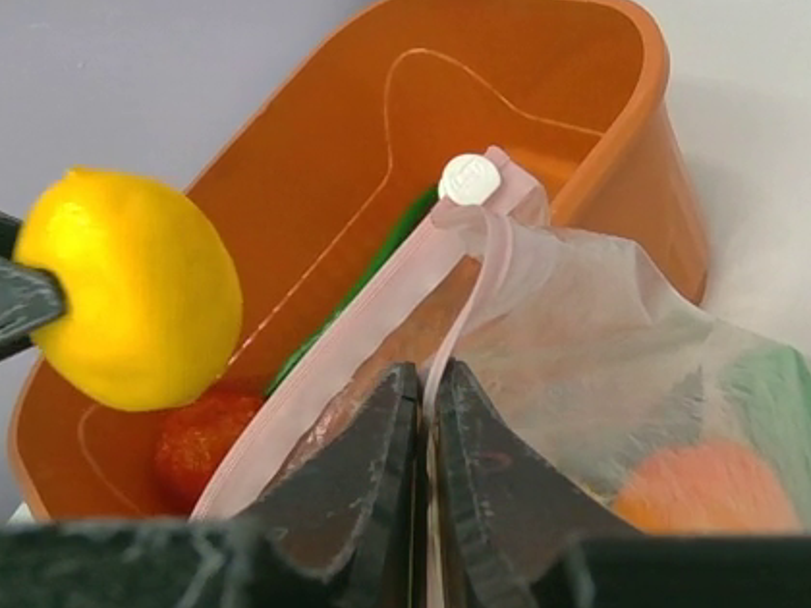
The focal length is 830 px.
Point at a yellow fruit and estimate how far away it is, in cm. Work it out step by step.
Pixel: (139, 344)
Opposite edges: (39, 201), (215, 377)
Size in pixels = √((215 - 39)² + (377 - 201)²) = 249 px
Actual size ≈ 7.6 cm
Depth = focal length · actual size / size in pixels = 830 · 7.6 / 249 = 25.3 cm
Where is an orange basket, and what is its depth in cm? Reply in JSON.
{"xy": [470, 68], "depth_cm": 57.3}
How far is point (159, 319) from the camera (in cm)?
25.0
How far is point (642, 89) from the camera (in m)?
0.369
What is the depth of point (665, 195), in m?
0.421
